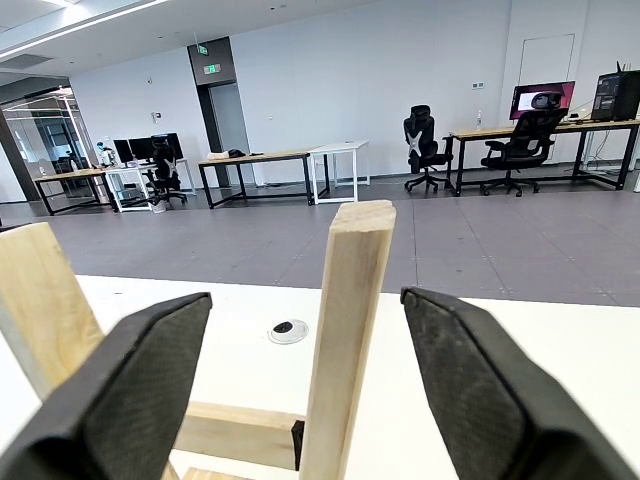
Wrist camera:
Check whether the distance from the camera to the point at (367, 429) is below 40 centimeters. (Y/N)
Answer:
Y.
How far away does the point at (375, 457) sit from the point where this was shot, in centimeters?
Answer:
25.9 centimeters.
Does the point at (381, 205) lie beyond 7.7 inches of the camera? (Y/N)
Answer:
N.
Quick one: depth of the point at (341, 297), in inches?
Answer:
3.8 inches.
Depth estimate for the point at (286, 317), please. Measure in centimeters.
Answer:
45.6 centimeters.
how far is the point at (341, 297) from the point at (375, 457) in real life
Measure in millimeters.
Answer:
225 millimeters.
